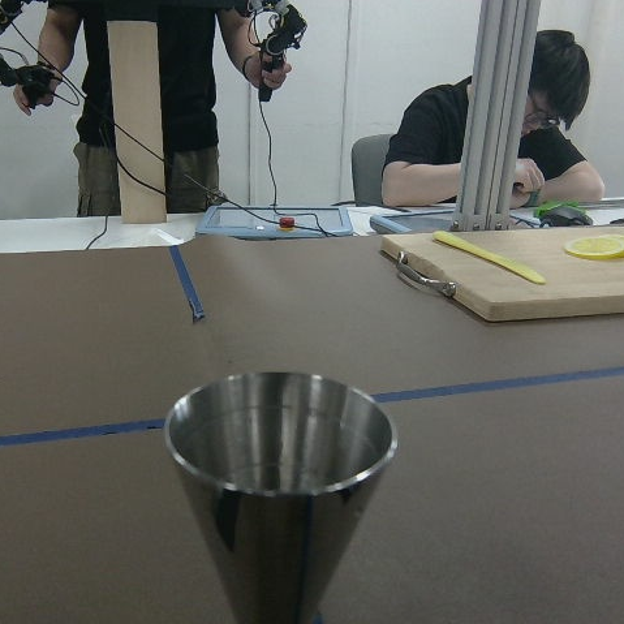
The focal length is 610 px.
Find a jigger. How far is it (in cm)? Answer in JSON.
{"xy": [282, 453], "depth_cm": 15.3}
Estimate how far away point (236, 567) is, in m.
0.128
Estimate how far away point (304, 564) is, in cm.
12.3
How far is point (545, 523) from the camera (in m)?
0.272
